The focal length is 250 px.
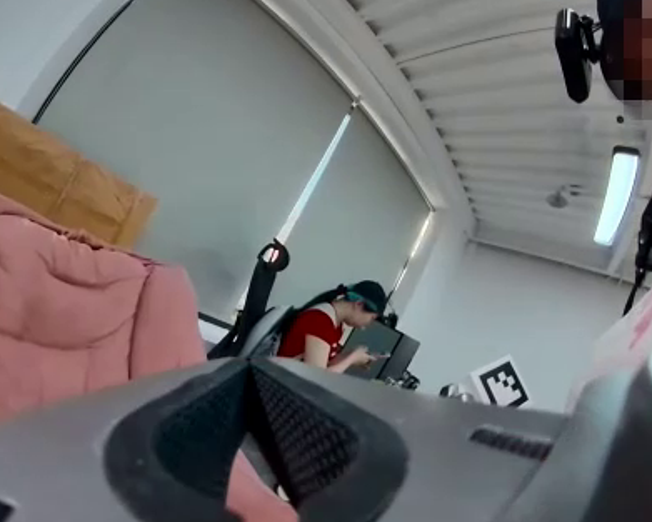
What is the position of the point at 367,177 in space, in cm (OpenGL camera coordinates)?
(39.4, 73.5, -225.1)

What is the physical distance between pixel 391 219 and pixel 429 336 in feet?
5.847

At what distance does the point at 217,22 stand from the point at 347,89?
113.6cm

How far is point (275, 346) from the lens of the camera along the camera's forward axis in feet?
3.856

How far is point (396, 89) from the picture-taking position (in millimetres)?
1878

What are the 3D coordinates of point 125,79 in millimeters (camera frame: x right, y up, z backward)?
(-1003, 991, -847)

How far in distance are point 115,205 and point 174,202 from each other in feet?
1.262

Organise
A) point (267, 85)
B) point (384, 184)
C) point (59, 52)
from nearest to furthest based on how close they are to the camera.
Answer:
point (59, 52) → point (267, 85) → point (384, 184)

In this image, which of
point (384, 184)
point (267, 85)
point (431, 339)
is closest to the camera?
point (267, 85)

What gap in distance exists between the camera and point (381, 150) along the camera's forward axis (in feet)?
7.588

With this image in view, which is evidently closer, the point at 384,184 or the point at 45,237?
the point at 45,237

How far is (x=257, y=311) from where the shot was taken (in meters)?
1.216

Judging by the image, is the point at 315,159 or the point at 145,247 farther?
the point at 315,159

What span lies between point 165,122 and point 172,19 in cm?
69.5

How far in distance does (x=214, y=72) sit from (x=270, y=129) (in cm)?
52.1

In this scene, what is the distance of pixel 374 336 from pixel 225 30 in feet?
7.413

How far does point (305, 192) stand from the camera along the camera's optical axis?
182.4 cm

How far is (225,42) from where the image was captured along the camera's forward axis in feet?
3.808

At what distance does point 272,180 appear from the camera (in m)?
1.617

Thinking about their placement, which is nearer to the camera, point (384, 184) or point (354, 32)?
point (354, 32)

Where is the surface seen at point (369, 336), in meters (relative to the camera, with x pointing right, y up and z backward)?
(0.310, -0.517, -1.789)

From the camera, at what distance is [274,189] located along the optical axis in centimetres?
163.9

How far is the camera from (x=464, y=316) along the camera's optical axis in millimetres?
3336
